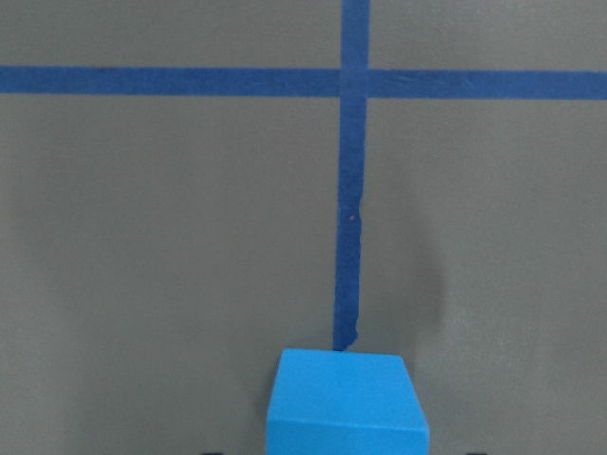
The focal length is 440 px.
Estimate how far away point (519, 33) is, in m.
0.158
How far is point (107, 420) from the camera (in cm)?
19.0
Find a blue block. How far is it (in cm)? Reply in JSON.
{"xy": [340, 403], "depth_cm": 13.8}
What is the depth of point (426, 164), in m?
0.167
